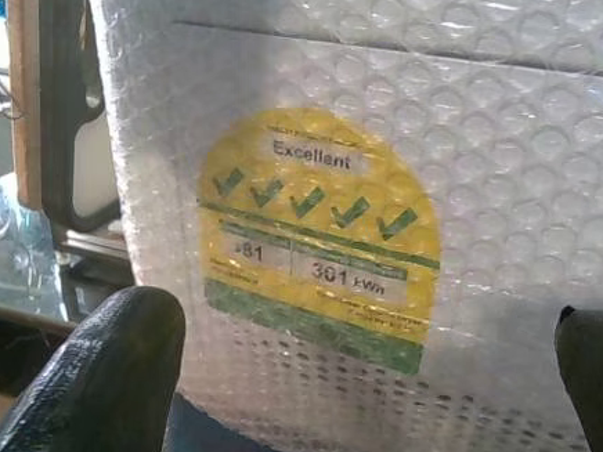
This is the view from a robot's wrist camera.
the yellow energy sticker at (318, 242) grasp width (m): 0.083
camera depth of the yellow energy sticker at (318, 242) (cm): 17.9
